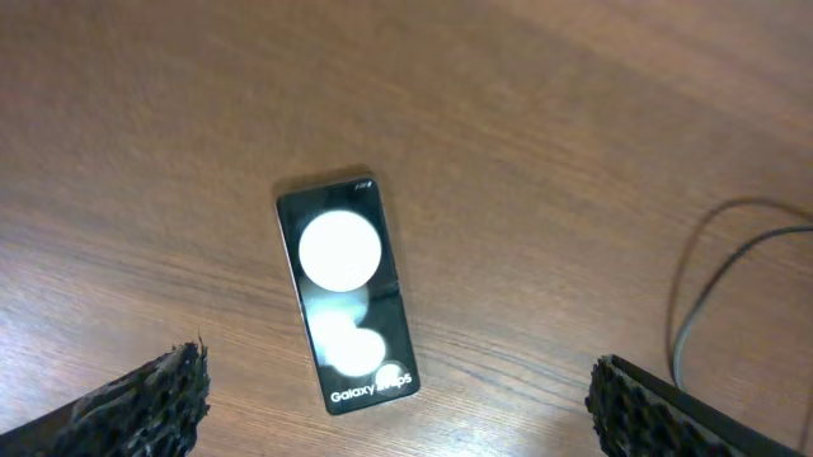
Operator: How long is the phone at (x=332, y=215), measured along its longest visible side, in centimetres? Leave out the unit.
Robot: 17.0
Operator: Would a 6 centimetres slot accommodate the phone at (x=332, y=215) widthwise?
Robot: No.
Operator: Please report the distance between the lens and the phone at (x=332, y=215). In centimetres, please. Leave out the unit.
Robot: 30.8
